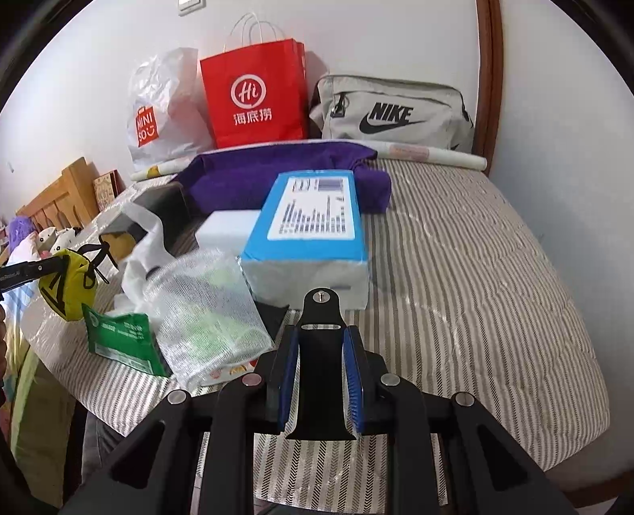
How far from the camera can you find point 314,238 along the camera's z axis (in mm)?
175

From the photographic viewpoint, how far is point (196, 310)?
162 millimetres

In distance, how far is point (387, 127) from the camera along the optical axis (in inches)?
17.63

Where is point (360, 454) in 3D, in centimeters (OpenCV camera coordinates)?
(2.7, 12.1, 11.5)

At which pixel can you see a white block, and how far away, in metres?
(228, 230), 0.248 metres

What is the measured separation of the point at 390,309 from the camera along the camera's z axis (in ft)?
0.647

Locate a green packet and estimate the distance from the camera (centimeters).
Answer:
(120, 338), 15.2 centimeters

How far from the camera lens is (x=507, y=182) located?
0.483m

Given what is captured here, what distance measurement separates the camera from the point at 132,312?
0.153 meters

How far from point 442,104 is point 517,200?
0.962 ft

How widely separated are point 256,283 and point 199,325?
5.3 cm

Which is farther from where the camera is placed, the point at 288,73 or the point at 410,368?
the point at 288,73

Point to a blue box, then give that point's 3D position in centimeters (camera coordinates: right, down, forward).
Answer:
(316, 222), at (0.0, -2.7, 19.0)

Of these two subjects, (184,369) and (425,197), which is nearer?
(184,369)

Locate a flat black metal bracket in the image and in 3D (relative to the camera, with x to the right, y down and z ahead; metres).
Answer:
(320, 374), at (0.001, 0.055, 0.107)

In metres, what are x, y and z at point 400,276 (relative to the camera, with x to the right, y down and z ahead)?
(0.079, 0.018, 0.225)

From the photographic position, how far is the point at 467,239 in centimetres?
26.2

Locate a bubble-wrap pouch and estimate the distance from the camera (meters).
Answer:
(204, 310), 0.162 meters

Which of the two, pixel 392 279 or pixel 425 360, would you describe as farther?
pixel 392 279

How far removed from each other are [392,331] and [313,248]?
90mm

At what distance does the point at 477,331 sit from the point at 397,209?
0.195 metres

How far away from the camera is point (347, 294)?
0.182 m
